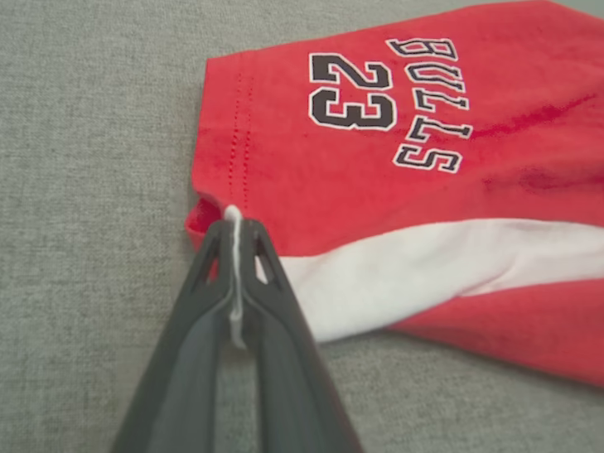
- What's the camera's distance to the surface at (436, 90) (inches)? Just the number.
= 6.5
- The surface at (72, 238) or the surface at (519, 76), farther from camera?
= surface at (519, 76)
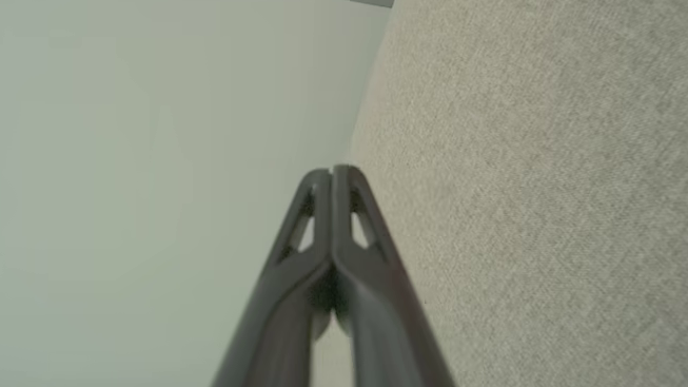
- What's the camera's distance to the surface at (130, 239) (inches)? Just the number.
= 34.8
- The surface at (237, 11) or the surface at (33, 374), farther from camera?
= surface at (33, 374)
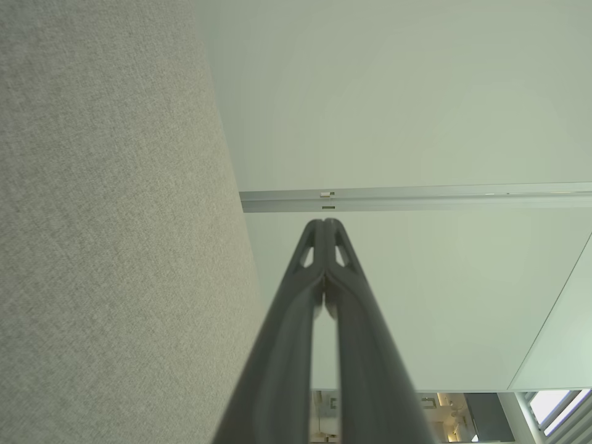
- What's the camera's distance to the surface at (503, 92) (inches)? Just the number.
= 22.6
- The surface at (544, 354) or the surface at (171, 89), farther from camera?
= surface at (544, 354)
